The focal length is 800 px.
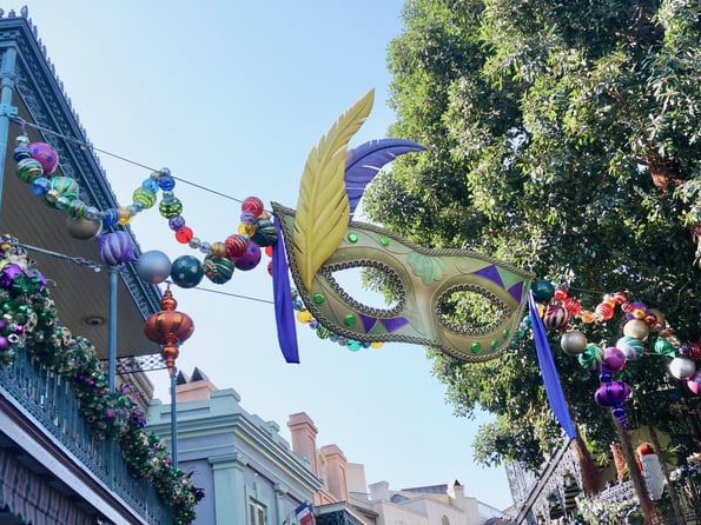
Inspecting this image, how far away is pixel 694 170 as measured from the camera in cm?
1040

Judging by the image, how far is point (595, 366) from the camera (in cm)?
972

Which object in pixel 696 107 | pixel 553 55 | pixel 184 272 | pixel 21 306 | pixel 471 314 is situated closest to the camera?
pixel 21 306

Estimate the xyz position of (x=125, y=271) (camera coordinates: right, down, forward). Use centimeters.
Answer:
(-326, 13, 1167)

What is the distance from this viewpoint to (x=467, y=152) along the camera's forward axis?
13.9 metres

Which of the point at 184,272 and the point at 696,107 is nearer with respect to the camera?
the point at 184,272

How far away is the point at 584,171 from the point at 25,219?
8.02 m

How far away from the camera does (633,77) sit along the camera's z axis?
11398mm

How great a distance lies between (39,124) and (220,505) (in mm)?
10940

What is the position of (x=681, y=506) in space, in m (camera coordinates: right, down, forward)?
(7.09, 5.24, 16.93)

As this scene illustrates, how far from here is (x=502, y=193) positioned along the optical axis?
42.6 ft

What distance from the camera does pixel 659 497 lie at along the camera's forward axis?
51.6 ft

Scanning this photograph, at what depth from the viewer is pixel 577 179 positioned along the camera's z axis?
12171mm

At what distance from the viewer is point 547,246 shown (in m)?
12.8

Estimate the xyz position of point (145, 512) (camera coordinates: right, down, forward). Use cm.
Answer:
(-251, 307, 986)

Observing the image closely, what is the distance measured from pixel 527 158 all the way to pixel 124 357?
733 centimetres

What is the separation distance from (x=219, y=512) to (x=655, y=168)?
444 inches

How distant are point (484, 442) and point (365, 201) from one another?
22.6 feet

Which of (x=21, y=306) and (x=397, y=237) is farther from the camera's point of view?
(x=397, y=237)

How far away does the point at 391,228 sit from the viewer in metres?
16.5

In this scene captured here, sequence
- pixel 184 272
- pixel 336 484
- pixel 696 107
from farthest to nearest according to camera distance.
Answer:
pixel 336 484 > pixel 696 107 > pixel 184 272

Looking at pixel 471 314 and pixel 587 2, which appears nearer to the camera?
pixel 587 2

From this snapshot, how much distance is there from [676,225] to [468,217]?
4.74m
